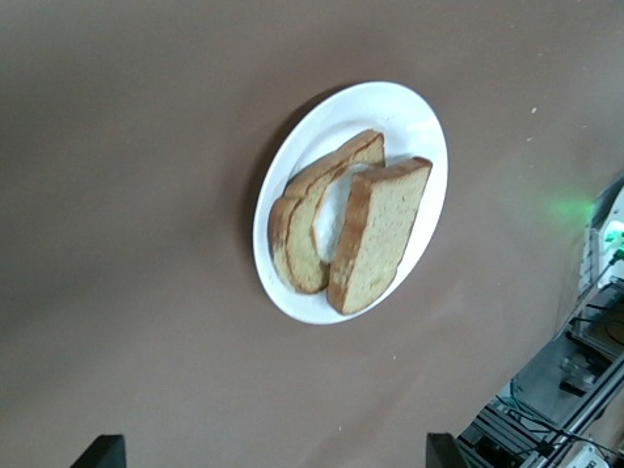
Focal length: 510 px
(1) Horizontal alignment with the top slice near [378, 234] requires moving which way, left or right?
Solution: Right
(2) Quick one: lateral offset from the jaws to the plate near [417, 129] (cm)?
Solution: Right: 10.9 centimetres
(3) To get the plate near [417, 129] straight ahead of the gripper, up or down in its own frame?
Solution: Up
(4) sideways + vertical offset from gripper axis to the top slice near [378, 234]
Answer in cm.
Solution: Right: 6.8 centimetres and up: 5.4 centimetres
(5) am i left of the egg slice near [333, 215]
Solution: Yes
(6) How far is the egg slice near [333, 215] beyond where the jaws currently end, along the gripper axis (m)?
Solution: Roughly 0.284 metres
